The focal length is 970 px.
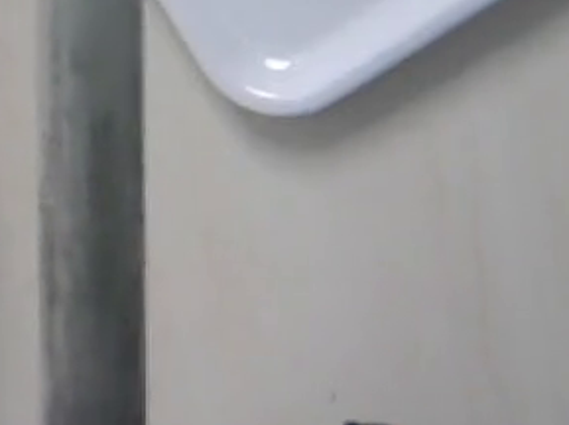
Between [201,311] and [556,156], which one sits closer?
[556,156]

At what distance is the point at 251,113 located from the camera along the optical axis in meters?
0.315

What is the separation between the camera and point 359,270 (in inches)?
12.48

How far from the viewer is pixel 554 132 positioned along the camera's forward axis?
28.5 cm

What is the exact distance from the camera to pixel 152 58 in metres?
0.322

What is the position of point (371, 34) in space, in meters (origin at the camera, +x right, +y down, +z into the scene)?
(0.025, -0.052, 0.291)

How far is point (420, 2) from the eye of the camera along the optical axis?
0.284 m

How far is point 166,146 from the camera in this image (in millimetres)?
329

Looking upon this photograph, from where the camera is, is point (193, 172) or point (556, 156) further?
point (193, 172)

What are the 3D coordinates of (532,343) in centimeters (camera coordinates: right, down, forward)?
(7.3, 3.9, 30.3)

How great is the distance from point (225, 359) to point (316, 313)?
0.041m

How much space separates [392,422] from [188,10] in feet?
0.492

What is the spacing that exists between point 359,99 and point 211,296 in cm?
8.8

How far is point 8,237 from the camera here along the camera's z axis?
366mm

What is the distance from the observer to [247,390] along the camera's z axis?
345mm

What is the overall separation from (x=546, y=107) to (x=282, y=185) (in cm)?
8.3

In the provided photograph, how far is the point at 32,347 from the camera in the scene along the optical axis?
37.6 centimetres

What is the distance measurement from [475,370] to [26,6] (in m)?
0.194

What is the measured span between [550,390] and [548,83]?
0.092 meters

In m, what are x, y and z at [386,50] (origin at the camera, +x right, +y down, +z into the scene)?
(0.029, -0.047, 0.289)
